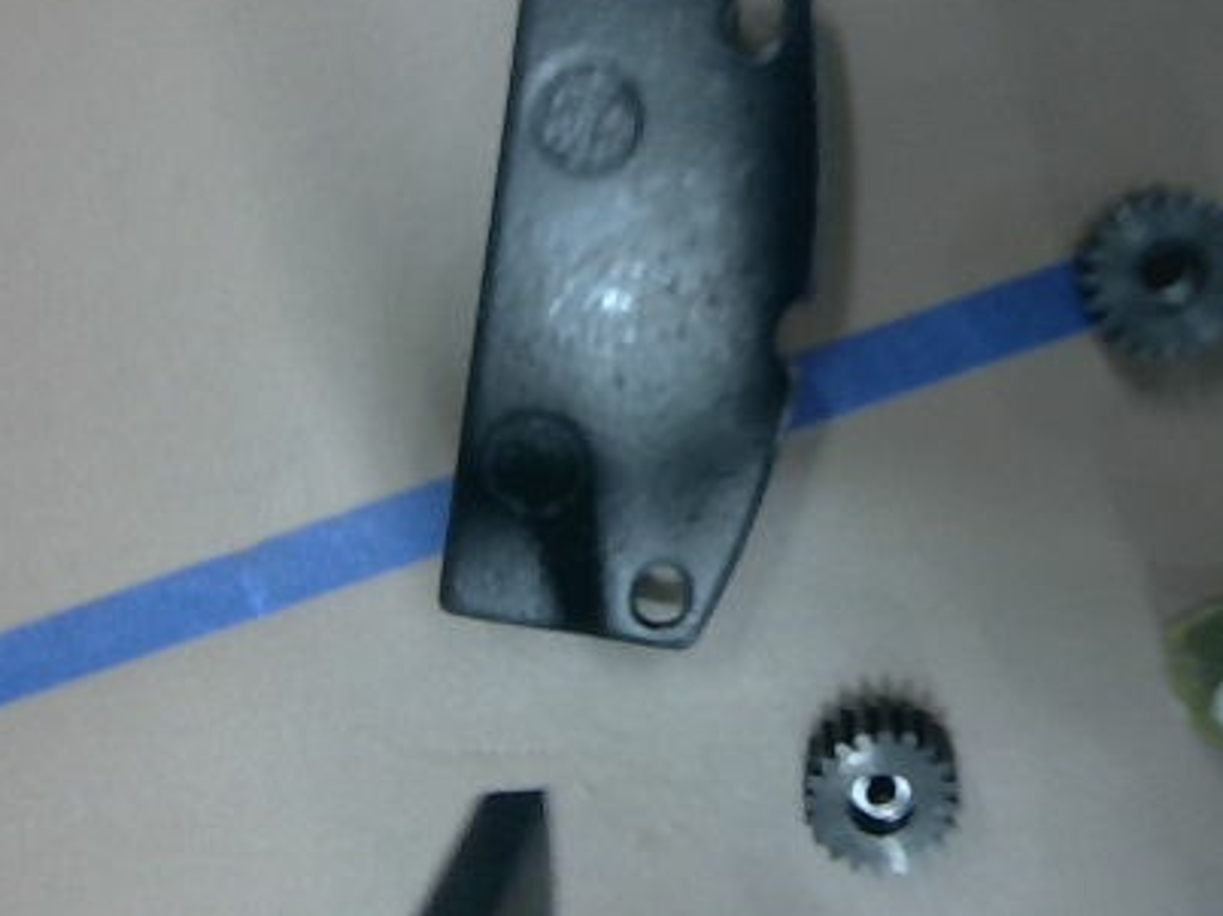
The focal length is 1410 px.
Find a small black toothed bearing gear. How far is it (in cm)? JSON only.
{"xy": [1163, 259], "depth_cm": 17.8}
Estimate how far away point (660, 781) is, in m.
0.198
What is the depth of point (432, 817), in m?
0.199
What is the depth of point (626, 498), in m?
0.180
